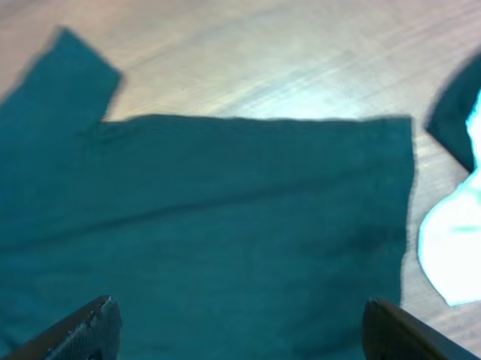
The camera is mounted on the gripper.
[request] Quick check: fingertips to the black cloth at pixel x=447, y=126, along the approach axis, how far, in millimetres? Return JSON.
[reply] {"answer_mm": 265}
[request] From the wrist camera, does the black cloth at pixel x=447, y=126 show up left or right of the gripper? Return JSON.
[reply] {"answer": "right"}
